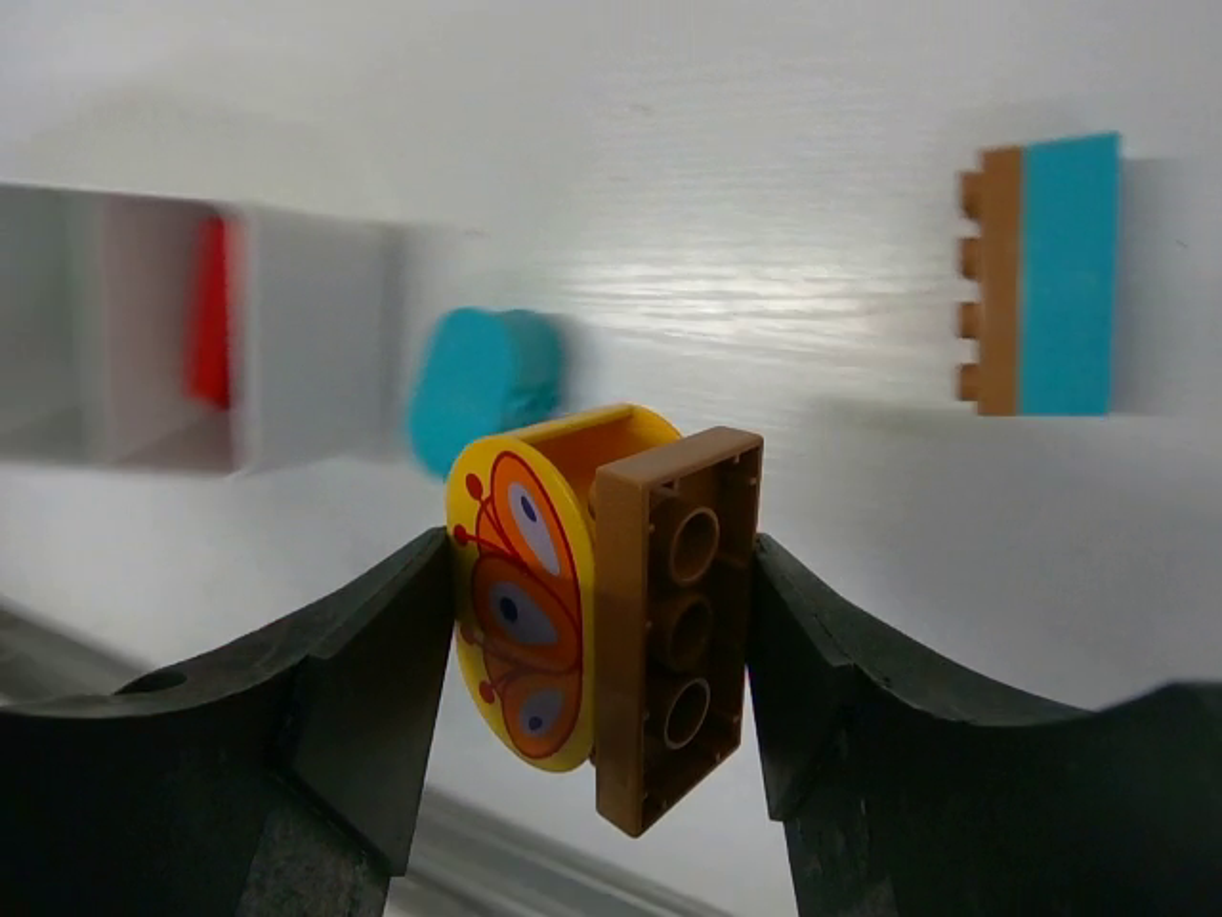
Question: What's the real length of the brown lego at (676, 507), longest dimension? Tell me briefly.
Answer: It's about 6.1 centimeters long.

Question: So which is further, the brown lego at (676, 507) or the teal-topped brick at (1072, 176)? Tell me briefly.
Answer: I'd go with the teal-topped brick.

Question: Length of the teal-topped brick at (1072, 176) (longest side)? Tell me briefly.
Answer: I'd put the teal-topped brick at (1072, 176) at 6.3 centimeters.

